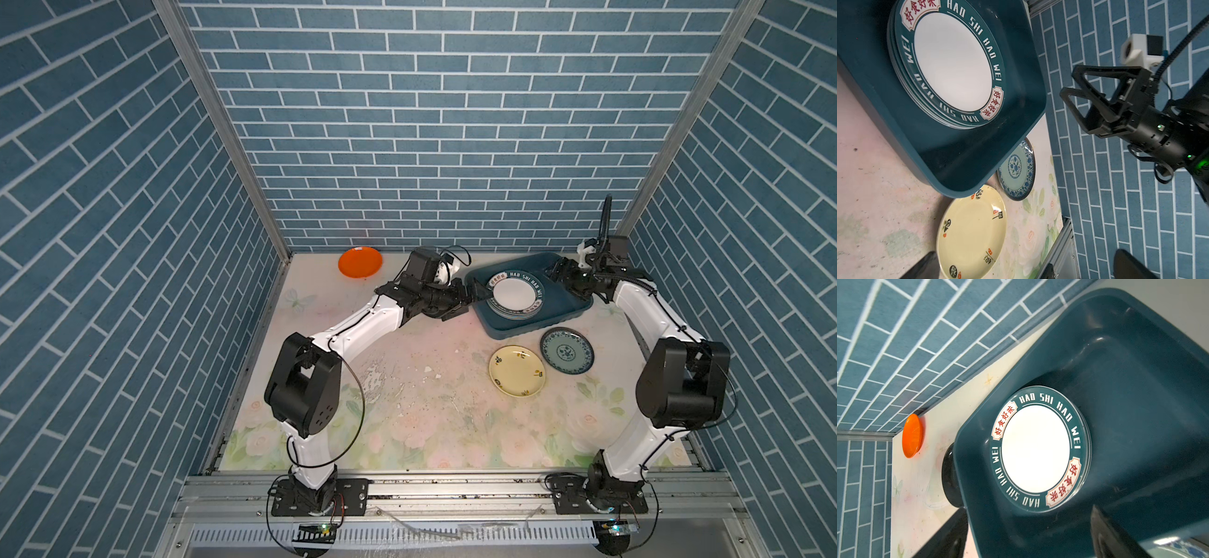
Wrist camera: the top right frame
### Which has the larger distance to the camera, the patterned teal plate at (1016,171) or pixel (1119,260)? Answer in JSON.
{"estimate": "patterned teal plate at (1016,171)"}

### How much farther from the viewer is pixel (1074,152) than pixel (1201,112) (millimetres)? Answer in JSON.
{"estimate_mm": 429}

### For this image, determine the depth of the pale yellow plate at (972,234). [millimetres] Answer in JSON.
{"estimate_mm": 307}

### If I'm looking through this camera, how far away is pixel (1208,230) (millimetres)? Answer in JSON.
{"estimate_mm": 473}

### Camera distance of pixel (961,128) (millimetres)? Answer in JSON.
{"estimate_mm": 278}

